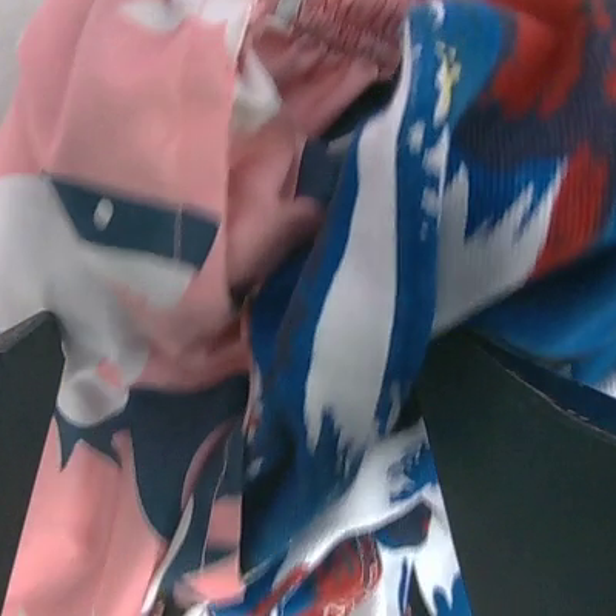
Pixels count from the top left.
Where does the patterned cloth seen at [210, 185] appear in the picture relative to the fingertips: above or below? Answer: Above
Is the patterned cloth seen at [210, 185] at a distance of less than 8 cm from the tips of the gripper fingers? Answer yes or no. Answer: Yes
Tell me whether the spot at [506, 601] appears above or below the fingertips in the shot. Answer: Below
